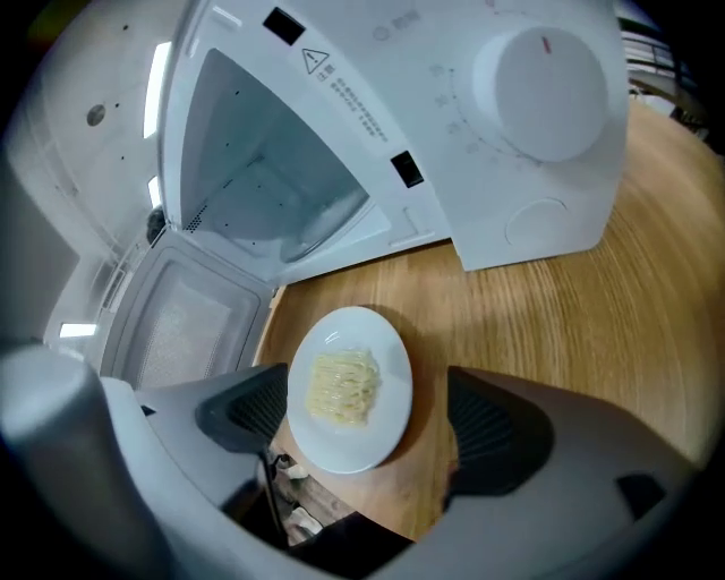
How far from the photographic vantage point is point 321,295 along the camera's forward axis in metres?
0.247

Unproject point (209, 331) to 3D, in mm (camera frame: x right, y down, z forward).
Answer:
(-260, 75, 225)

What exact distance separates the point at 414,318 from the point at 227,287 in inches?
12.39

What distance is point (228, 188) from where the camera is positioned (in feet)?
0.809

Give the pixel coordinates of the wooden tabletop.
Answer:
(588,305)

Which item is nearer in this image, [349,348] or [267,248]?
[349,348]

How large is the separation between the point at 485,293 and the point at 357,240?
0.418 ft

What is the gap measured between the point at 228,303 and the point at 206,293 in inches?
1.62

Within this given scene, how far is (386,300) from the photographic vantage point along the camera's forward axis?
0.567 feet

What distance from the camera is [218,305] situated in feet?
0.805

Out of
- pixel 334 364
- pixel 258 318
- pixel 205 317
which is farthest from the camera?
pixel 258 318

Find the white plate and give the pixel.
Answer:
(351,455)

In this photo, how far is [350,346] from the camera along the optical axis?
0.559 ft

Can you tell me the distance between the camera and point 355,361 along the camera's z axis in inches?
6.17

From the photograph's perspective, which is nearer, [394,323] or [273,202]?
[394,323]

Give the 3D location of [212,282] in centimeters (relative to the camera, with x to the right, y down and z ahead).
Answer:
(-26.5, -0.8, 24.2)

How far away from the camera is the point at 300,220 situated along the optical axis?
34.8cm

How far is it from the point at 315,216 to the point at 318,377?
0.909 ft

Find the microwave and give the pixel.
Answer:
(486, 124)

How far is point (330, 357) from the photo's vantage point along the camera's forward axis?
0.578 ft
